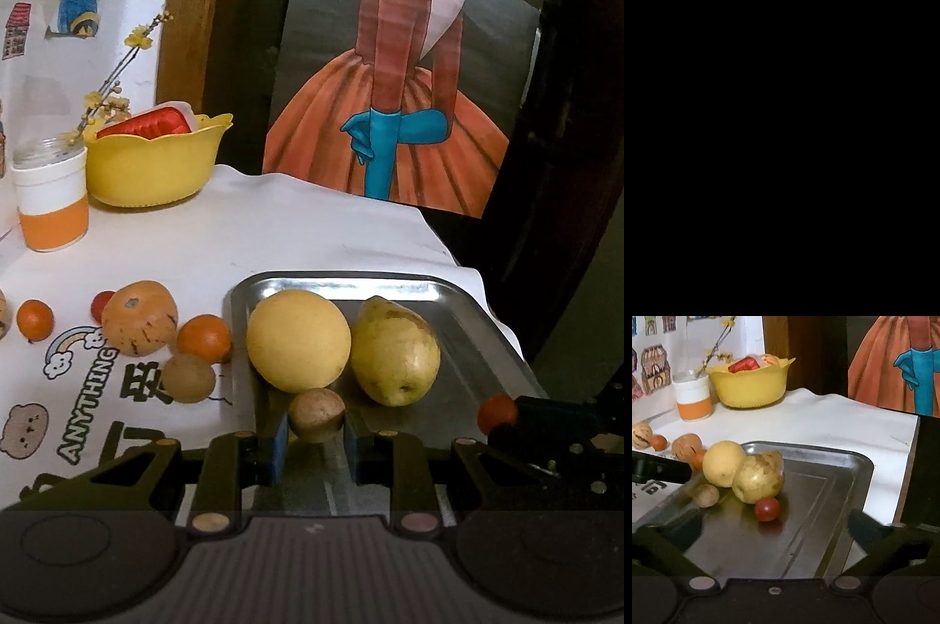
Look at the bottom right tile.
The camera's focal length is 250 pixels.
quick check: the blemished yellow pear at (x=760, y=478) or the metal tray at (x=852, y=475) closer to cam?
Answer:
The blemished yellow pear, it seems.
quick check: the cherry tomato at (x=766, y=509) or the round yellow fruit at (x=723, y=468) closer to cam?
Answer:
The cherry tomato, it seems.
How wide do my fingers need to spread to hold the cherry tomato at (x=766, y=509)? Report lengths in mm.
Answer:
Somewhere near 25 mm.
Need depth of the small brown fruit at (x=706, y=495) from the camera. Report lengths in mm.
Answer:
The camera is 255 mm from the small brown fruit at (x=706, y=495).
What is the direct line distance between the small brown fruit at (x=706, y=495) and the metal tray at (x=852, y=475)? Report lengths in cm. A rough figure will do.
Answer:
They're about 17 cm apart.
